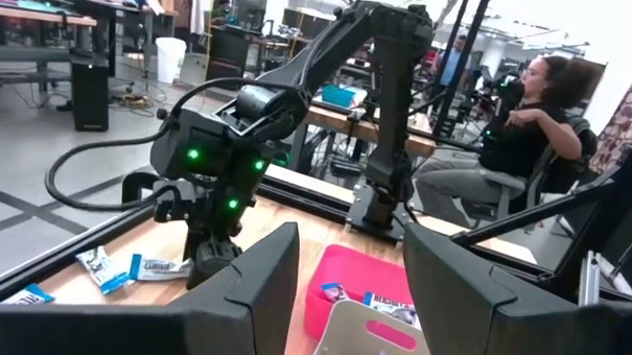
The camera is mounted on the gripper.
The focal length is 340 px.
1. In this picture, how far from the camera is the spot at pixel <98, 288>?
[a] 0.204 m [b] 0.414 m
[b]
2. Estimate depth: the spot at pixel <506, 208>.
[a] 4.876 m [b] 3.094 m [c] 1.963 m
[c]
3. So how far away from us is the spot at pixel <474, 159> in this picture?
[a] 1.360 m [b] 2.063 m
[b]
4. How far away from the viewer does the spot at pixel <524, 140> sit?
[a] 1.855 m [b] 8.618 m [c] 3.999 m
[a]
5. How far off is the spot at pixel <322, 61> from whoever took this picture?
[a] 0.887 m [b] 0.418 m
[b]
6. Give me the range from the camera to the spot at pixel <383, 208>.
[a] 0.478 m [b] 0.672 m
[b]
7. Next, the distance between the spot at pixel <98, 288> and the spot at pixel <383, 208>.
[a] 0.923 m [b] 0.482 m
[b]
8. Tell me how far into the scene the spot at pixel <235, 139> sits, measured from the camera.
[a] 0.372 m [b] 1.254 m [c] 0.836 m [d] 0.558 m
[a]
